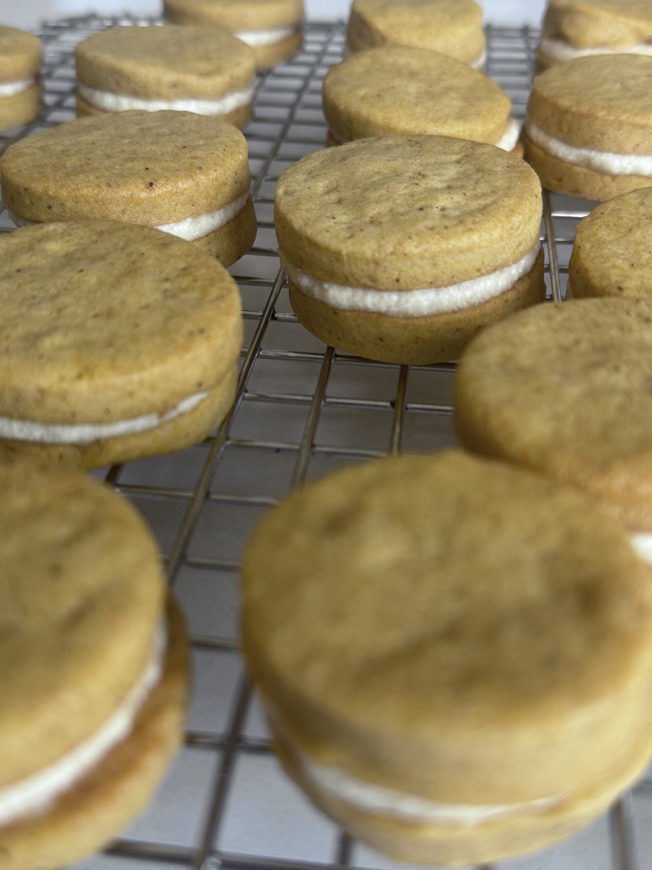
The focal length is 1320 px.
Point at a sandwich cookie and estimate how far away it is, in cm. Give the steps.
Pixel: (408, 243)
Endpoints: (280, 250), (538, 235)
Apparent size = √((538 - 280)² + (250 - 235)²) = 258 px
Actual size ≈ 5.0 cm
Distance = focal length × actual size / apparent size = 1320 × 5.0 / 258 = 25.6 cm
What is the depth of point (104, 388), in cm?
21.9
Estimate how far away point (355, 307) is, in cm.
25.4
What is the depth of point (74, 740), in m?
0.18
